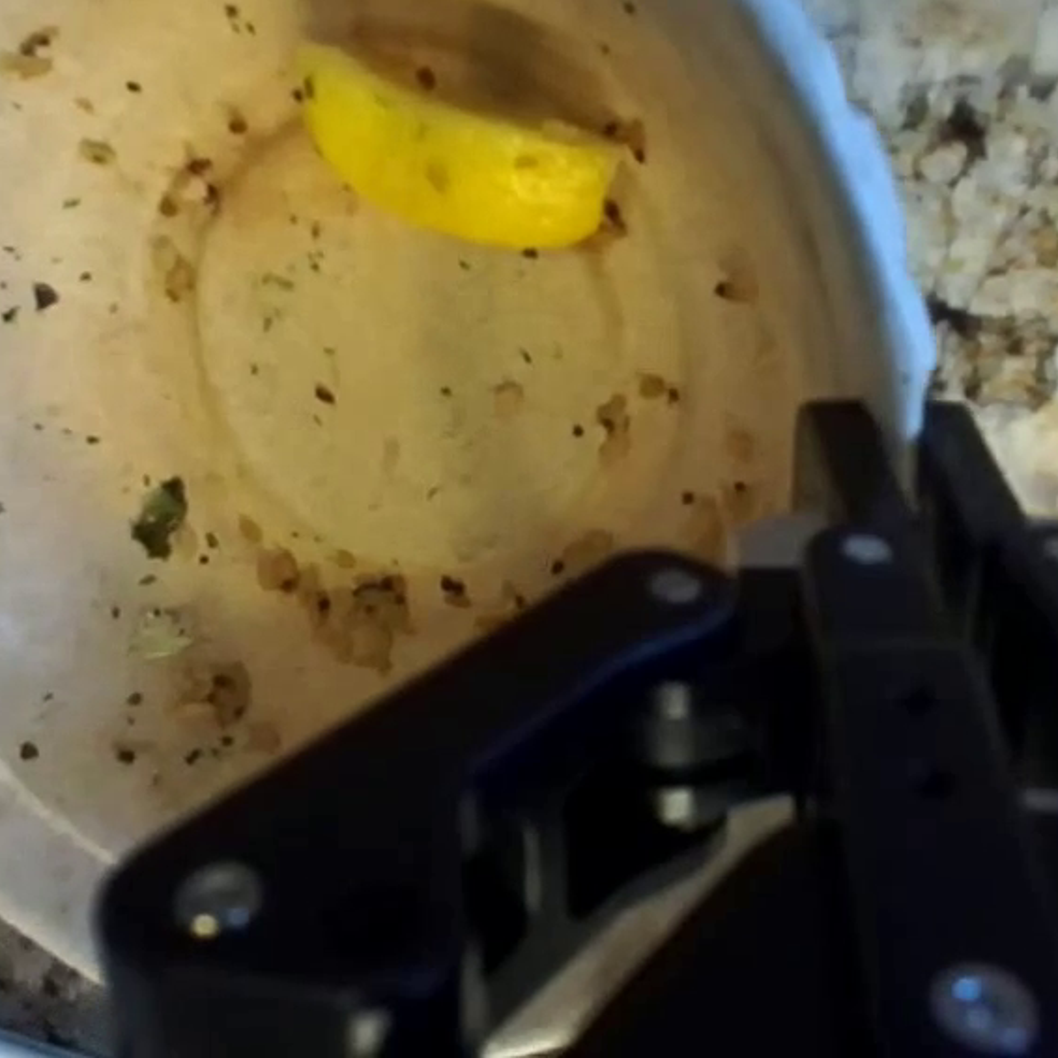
Input: Next: overall length of the yellow lemon wedge at pixel (460, 169). Give it in millimetres. No need to be exact.
Output: 52
Input: From this vantage point, how far off is the yellow lemon wedge at pixel (460, 169)? Give it in millimetres. No need to be exact.
Output: 210
